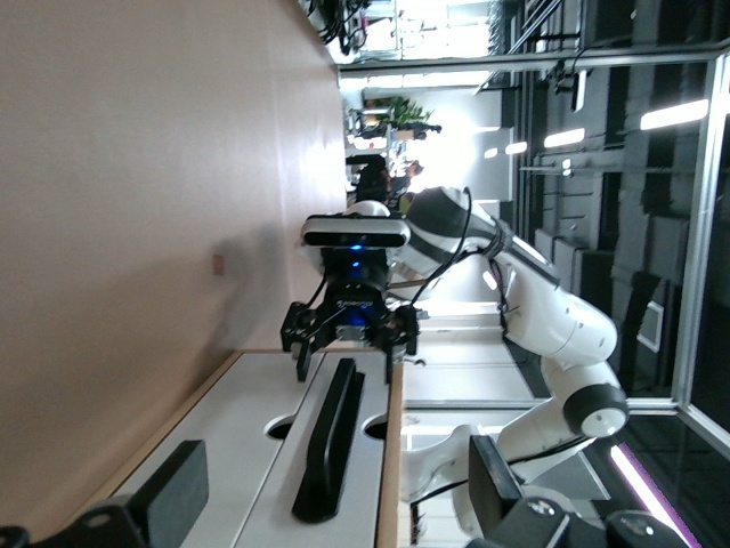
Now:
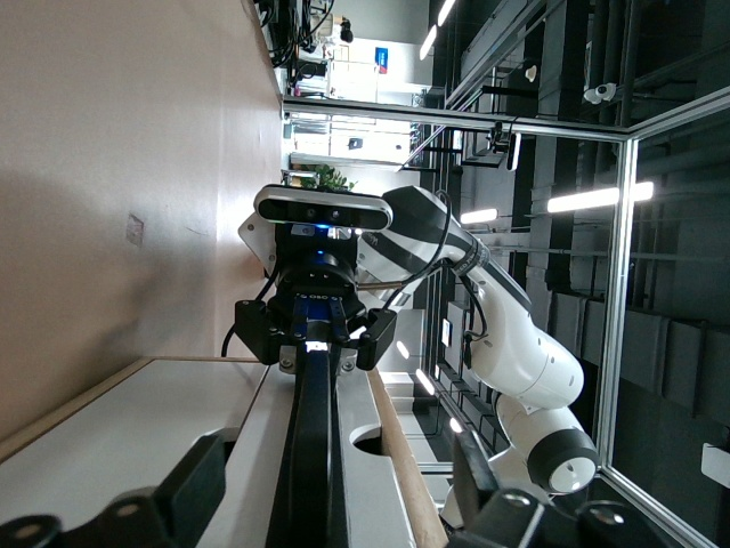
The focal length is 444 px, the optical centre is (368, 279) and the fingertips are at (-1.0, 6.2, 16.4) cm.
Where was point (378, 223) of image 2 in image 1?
[397, 242]
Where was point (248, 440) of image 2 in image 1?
[301, 421]
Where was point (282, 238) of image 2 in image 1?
[326, 253]
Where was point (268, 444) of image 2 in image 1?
[313, 425]
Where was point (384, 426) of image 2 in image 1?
[389, 414]
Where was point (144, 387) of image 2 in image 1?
[238, 378]
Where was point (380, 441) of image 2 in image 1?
[386, 425]
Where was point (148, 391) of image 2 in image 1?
[241, 380]
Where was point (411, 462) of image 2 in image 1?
[397, 444]
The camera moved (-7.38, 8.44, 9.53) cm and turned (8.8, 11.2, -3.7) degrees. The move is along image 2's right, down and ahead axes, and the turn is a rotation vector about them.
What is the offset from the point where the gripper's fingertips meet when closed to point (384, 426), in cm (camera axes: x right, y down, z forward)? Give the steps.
Same point in image 1: (389, 414)
Lens distortion: small
Without the rotation = (389, 414) rotated by (-8.8, -11.2, 3.7) degrees = (288, 493)
Shift in x = 288 - 384 = -96 px
Pixels from centre = 288 - 368 = -80 px
Depth = (focal length * move right - pixels from centre * move ahead) / shift = (444 * (-7.38) - (-80) * 9.53) / (-96) = (-3276.72 - (-762.4)) / (-96) = -2514.32 / (-96) = 26.2 cm
Right of the camera = (x - centre x) * depth / focal length = (384 - 368) * 26.2 / 444 = 0.9 cm
Down from the camera = (y - centre y) * depth / focal length = (426 - 279) * 26.2 / 444 = 8.7 cm
Offset = (right, down, depth) - fingertips = (0.9, 8.7, 26.2) - (-1.0, 6.2, 16.4) = (1.9, 2.5, 9.8) cm
Would closing now pinch that exact spot? no
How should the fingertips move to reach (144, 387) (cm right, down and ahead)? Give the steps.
Same point in image 1: (238, 378)
Lens distortion: small
Without the rotation = (238, 378) rotated by (-8.8, -11.2, 3.7) degrees = (118, 452)
Shift in y = 452 - 387 = 65 px
Pixels from centre = 452 - 279 = 173 px
Depth = (focal length * move down - pixels from centre * move ahead) / shift = (444 * 8.44 - 173 * 9.53) / 65 = (3747.36 - 1648.69) / 65 = 2098.67 / 65 = 32.3 cm
Right of the camera ~ -16.5 cm
Down from the camera ~ 8.0 cm
Offset = (right, down, depth) - fingertips = (-16.5, 8.0, 32.3) - (-1.0, 6.2, 16.4) = (-15.5, 1.8, 15.9) cm
Would closing now pinch that exact spot? no
